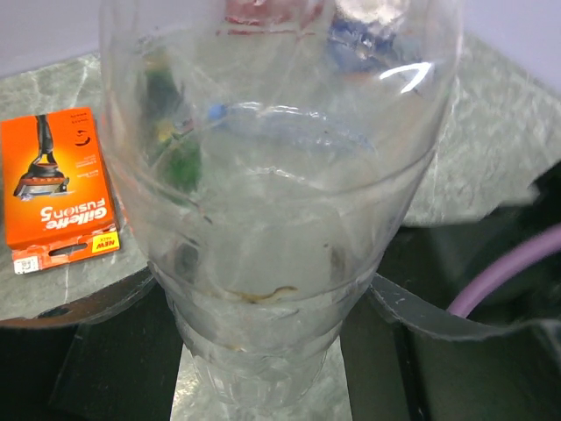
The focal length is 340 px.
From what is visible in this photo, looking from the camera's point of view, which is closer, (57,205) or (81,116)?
(57,205)

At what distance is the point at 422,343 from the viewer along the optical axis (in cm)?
5.6

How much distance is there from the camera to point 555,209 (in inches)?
6.53

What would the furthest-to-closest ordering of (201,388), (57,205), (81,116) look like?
(81,116) → (57,205) → (201,388)

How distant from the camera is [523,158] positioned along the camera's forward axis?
53.2 centimetres

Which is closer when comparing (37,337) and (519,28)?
(37,337)

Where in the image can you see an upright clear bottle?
(280,219)

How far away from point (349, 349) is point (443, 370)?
2.61 inches

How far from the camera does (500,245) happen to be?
0.156 metres

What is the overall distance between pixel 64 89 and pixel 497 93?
2.329 feet

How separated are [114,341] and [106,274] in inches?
12.40

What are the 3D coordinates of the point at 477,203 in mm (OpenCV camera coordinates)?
(273, -12, 471)

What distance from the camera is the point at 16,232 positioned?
33.9 cm

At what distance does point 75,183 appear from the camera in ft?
1.243

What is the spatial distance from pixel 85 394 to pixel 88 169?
0.378 meters

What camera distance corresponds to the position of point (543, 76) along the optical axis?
0.676 m

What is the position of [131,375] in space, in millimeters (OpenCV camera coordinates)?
(-37, 41, 85)

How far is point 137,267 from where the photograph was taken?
363mm
